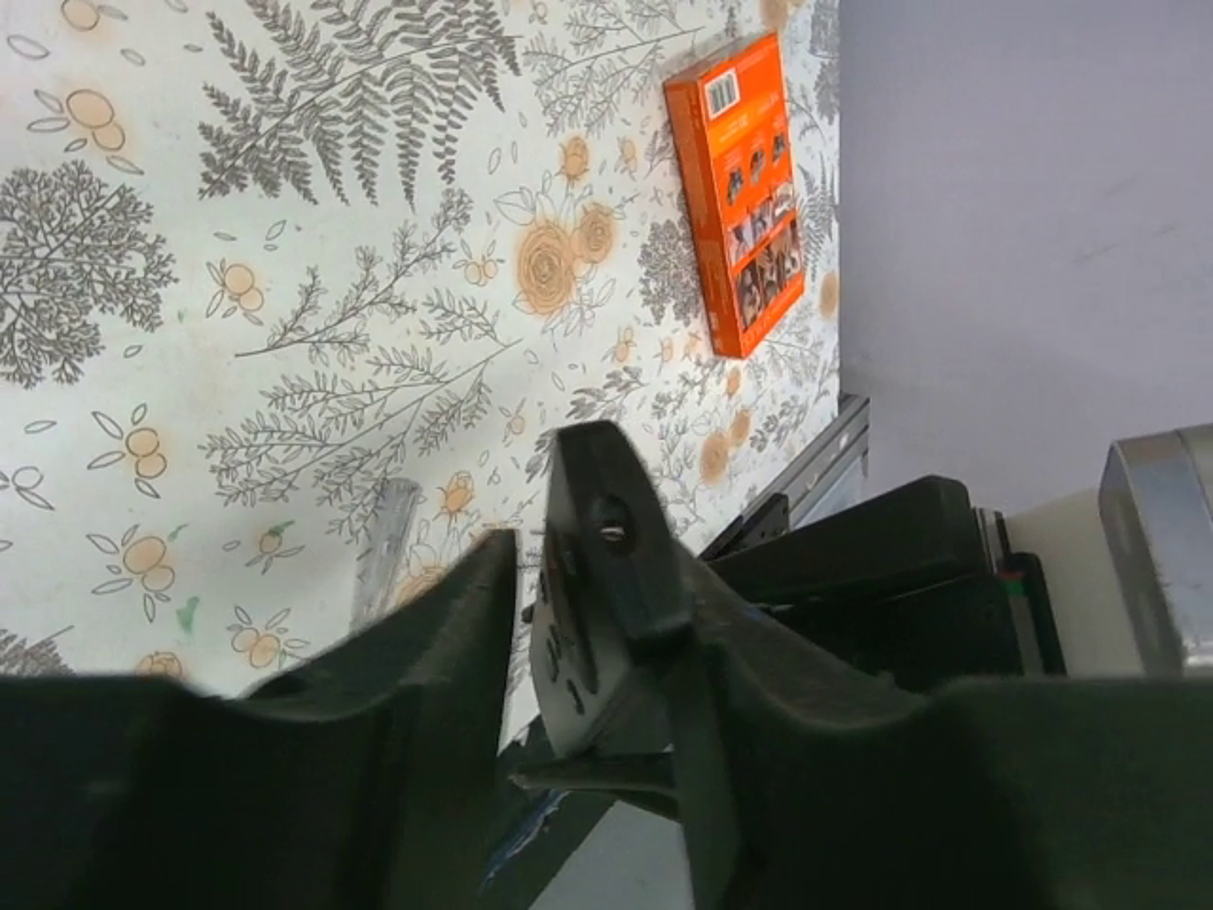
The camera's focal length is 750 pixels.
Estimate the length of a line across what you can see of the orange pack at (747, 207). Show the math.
Real size: about 17.4 cm
Opposite edges: (718, 51), (770, 329)
Apparent size = sqrt((770 - 718)^2 + (329 - 51)^2) = 283 px
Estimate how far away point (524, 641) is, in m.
0.395
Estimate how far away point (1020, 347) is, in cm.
64.1
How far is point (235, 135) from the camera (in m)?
0.236
